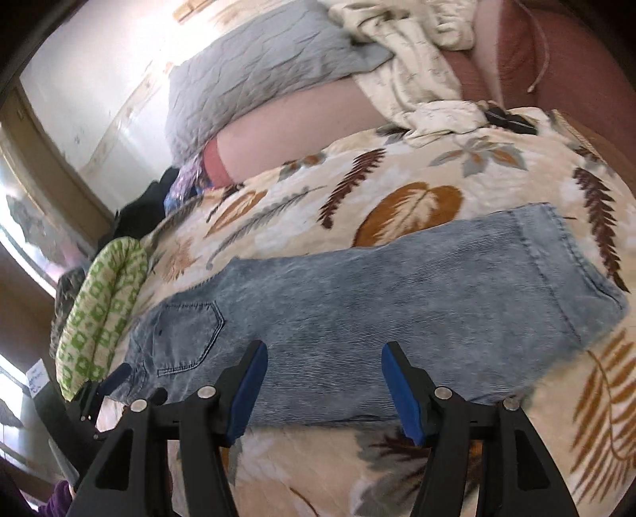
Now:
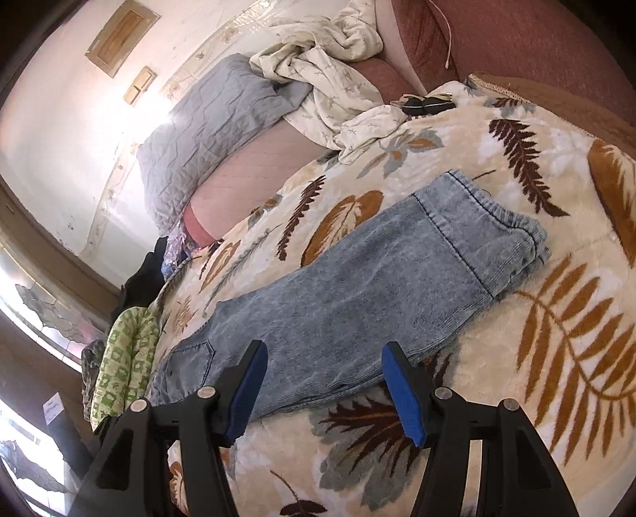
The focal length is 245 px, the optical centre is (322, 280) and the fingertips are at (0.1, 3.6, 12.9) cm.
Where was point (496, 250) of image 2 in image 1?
[593, 310]
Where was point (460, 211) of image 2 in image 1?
[552, 251]
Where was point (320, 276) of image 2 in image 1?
[393, 268]
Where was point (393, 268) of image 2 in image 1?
[489, 289]
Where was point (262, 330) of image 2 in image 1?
[300, 312]
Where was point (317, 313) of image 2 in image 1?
[386, 313]
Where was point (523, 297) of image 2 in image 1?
[590, 356]
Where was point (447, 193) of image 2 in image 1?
[543, 226]
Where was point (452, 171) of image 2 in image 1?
[549, 205]
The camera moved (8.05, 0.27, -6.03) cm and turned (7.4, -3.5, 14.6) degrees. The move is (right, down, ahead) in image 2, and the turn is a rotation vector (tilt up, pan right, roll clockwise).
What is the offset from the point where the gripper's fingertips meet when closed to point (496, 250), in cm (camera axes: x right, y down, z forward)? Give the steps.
Match in image 1: (593, 310)
Lens distortion: too large to triangulate
Depth ≈ 14.0 cm
Right of the camera ≈ 12.3 cm
Down from the camera ≈ -2.1 cm
From the fingertips = (right, down, depth) - fingertips = (12.3, -2.1, 14.0) - (0.1, 3.6, 12.9) = (12.2, -5.7, 1.1) cm
Between the fingers? no
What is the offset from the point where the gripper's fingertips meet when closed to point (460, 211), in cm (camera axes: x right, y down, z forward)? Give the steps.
Match in image 1: (552, 251)
Lens distortion: too large to triangulate
Depth ≈ 20.4 cm
Right of the camera ≈ 13.5 cm
Down from the camera ≈ -6.7 cm
From the fingertips = (right, down, depth) - fingertips = (13.5, -6.7, 20.4) - (0.1, 3.6, 12.9) = (13.4, -10.3, 7.5) cm
Between the fingers? no
